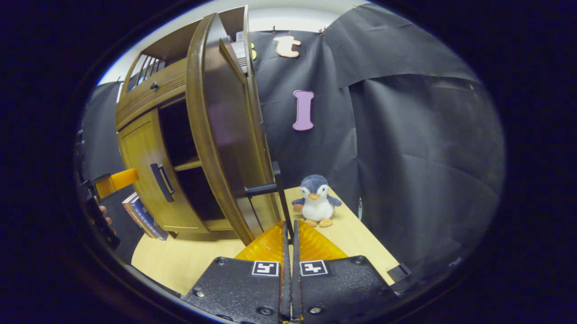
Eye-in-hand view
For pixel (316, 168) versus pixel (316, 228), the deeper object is pixel (316, 168).
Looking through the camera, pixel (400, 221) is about 54.2 cm away.
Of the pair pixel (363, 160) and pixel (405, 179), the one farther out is pixel (363, 160).
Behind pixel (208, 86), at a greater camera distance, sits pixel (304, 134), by 87.1 cm.
